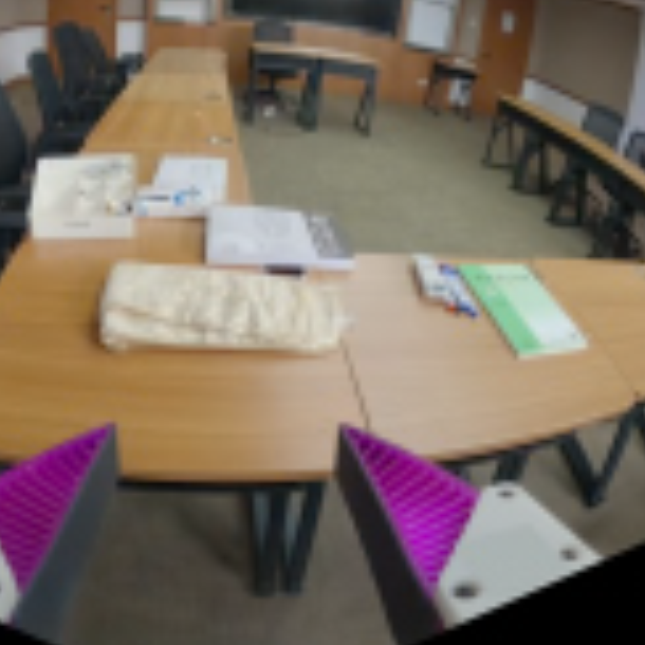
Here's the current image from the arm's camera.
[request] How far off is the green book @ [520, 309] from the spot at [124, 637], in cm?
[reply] 118.1 centimeters.
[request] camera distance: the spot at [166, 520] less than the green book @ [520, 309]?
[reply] No.
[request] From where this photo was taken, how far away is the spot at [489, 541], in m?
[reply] 0.089 meters.
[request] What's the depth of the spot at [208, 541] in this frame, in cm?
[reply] 114.3 centimeters.
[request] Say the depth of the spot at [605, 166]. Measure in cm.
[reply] 277.9 centimeters.
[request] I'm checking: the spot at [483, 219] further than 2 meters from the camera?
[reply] Yes.
